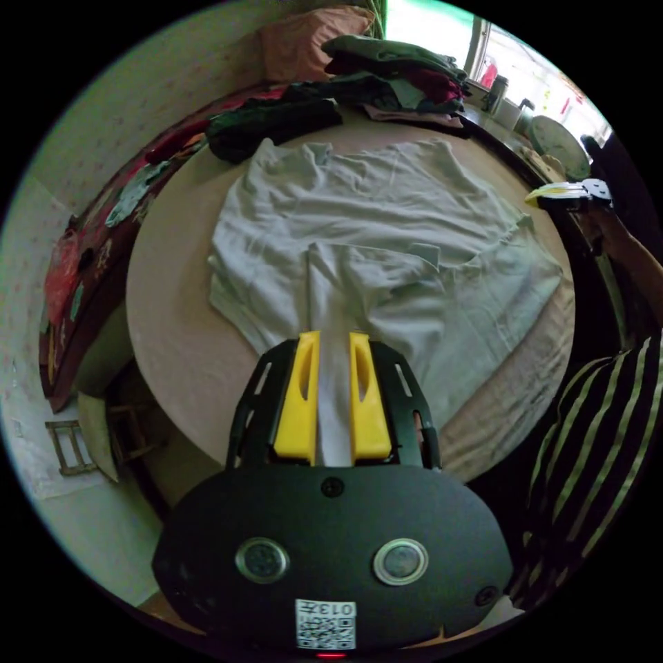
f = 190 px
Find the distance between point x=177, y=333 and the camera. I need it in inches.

8.3 in

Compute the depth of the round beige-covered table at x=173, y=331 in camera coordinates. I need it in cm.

21.2 cm

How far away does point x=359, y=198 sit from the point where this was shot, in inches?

9.5 in

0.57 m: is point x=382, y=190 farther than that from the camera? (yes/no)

no

